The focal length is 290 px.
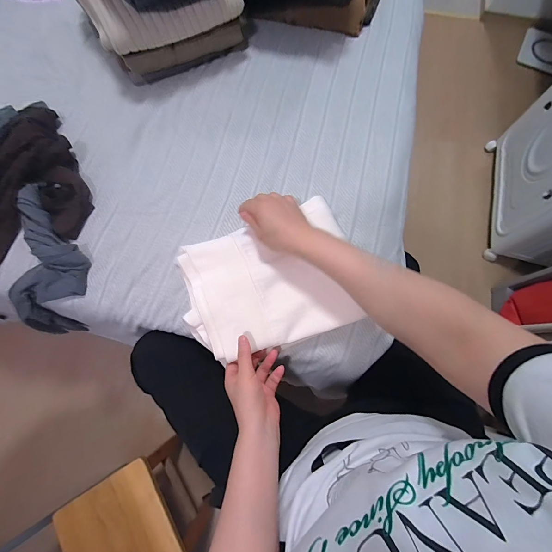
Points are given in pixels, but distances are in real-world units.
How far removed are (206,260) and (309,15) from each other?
71.2cm

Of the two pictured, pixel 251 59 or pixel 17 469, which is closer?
pixel 251 59

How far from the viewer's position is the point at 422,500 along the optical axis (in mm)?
220

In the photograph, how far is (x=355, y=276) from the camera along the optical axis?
1.222ft

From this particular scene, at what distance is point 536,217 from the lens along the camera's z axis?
0.999 metres

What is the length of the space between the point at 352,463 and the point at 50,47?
107.9 centimetres

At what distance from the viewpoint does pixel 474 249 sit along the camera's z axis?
1177 millimetres

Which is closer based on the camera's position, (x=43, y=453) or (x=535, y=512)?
(x=535, y=512)

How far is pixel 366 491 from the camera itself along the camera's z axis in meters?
0.247

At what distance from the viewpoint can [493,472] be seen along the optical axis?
0.696 ft

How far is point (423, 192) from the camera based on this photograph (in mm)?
1247

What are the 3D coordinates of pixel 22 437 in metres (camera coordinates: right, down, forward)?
(-0.841, 0.534, 0.956)

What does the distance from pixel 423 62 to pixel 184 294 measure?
1.861 meters

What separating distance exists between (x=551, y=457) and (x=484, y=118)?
178.3 cm

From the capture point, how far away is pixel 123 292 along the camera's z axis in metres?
0.540

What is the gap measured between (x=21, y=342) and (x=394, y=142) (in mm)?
1310

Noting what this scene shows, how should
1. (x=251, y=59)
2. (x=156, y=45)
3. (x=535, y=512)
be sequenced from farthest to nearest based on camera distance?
(x=251, y=59), (x=156, y=45), (x=535, y=512)

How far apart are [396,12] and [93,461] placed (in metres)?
1.597

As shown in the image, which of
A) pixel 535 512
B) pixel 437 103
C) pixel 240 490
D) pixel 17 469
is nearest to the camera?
pixel 535 512

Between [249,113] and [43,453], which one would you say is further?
[43,453]

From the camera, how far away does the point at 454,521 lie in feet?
0.661

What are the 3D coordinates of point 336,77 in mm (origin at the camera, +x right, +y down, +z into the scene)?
(146, -481, 698)

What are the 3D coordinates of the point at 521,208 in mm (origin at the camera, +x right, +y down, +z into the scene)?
(876, -242, 1029)
